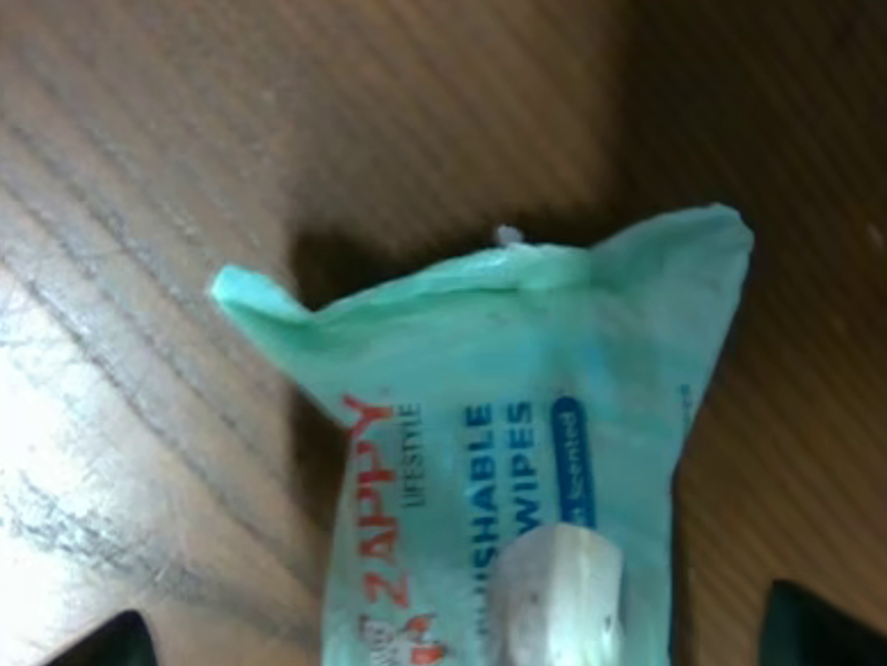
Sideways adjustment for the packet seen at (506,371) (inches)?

0.4 in right.

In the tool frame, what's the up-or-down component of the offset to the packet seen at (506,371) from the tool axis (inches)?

1.2 in up.

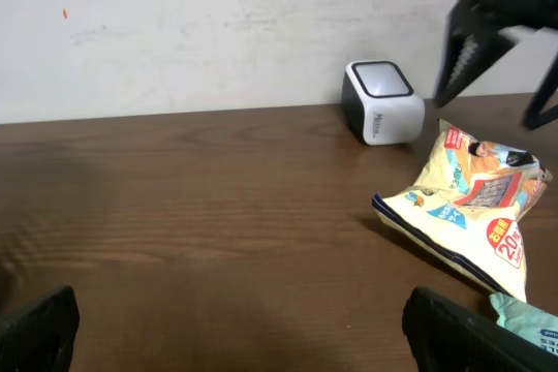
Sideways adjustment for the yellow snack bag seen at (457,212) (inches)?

8.0 in right.

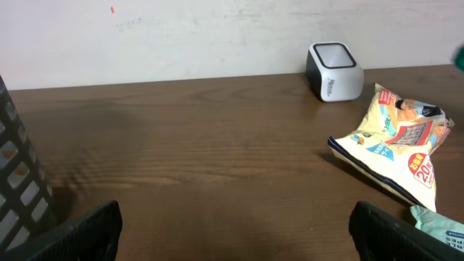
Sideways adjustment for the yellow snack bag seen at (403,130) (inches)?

9.5 in right.

